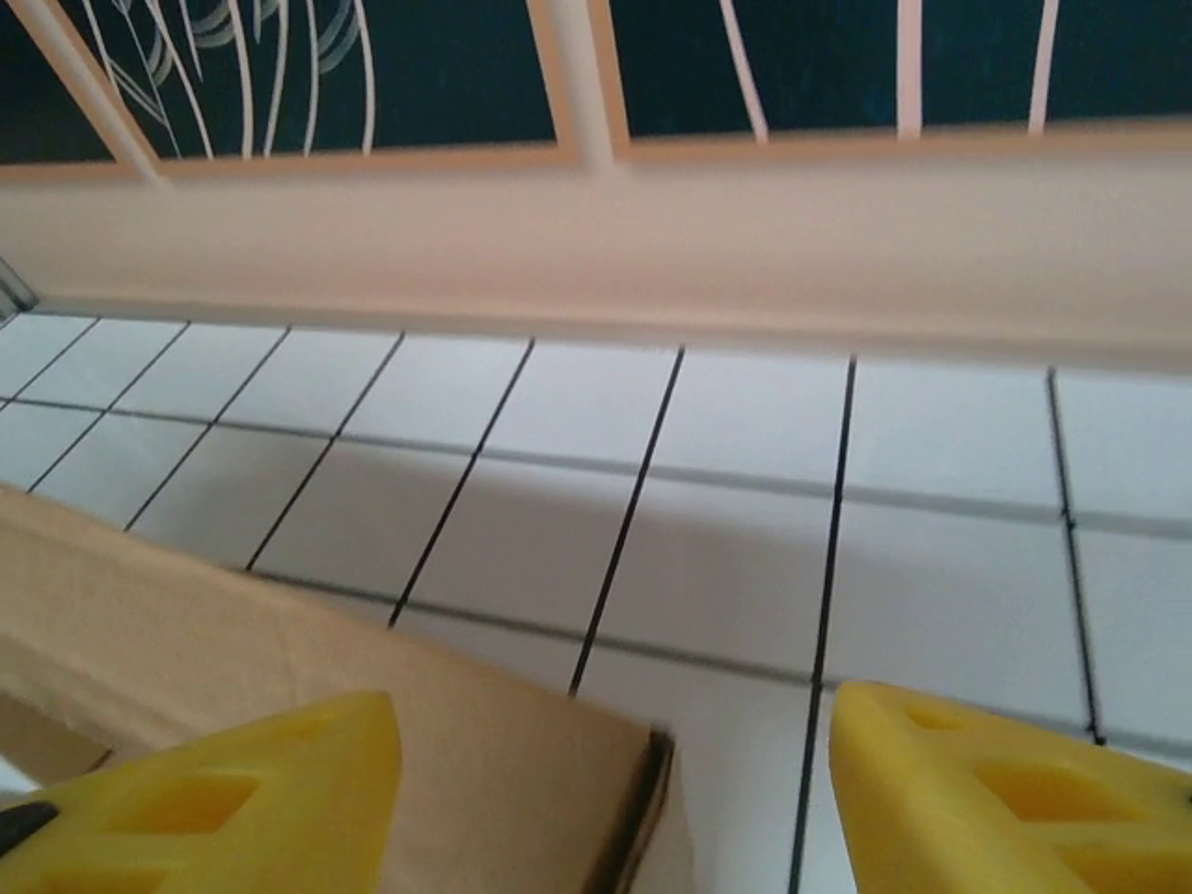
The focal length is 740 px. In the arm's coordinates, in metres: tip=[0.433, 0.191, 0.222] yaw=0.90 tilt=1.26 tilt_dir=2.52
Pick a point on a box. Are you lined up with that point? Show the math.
Box: at (142, 647)
Going straight down, the gripper lands at: (654, 839)
Offset right in the picture: about -0.118 m
Offset up in the picture: about 0.049 m
Picture right, in the arm's axes = (cos(yaw), sin(yaw)) = (cos(0.90), sin(0.90)) = (0.622, 0.783)
Picture up, in the arm's axes = (-sin(yaw), cos(yaw)) = (-0.783, 0.622)
Move = offset right * picture right + offset up * picture up = -0.118 * (0.622, 0.783) + 0.049 * (-0.783, 0.622) = (-0.112, -0.062) m
Goal = tip + move = (0.433, 0.191) + (-0.112, -0.062) = (0.321, 0.129) m
Distance to move = sqrt((-0.112)^2 + (-0.062)^2) = 0.128 m
Lined up (within 0.02 m)? 0.128 >= 0.02, so no
